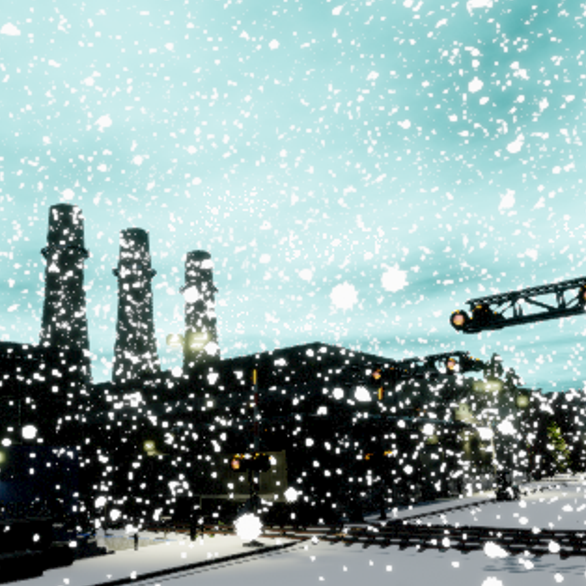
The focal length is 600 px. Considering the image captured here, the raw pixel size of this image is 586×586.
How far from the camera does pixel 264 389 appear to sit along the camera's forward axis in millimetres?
40768

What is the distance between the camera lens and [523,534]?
26499mm

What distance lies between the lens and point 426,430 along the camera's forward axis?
9.43 meters

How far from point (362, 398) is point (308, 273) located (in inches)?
82.4

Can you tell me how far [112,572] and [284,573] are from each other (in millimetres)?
5936

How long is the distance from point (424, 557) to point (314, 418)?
14.2 meters

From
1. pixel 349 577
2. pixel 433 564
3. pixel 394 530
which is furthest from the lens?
pixel 394 530

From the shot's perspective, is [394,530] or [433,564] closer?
[433,564]

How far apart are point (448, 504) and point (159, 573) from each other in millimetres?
29732

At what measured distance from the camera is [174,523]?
34.0m

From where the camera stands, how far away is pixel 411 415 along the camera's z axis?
49219 mm

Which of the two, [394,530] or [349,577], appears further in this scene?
[394,530]

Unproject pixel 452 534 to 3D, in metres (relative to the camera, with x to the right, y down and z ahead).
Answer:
(7.06, 11.25, 27.93)

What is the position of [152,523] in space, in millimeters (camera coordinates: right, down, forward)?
(-8793, 14375, 34967)

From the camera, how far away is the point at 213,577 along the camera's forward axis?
19.6 meters

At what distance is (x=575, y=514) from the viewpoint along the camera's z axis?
37838 mm

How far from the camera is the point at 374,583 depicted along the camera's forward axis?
18.4 metres

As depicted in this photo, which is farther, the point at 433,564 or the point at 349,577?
the point at 433,564

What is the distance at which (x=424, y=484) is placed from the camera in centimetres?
4918

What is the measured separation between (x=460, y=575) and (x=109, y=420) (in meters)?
36.6

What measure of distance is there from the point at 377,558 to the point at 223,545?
6811mm

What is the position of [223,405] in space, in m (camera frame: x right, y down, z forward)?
(-5.31, 8.44, 42.48)

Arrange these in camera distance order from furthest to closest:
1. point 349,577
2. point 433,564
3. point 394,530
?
point 394,530 > point 433,564 > point 349,577
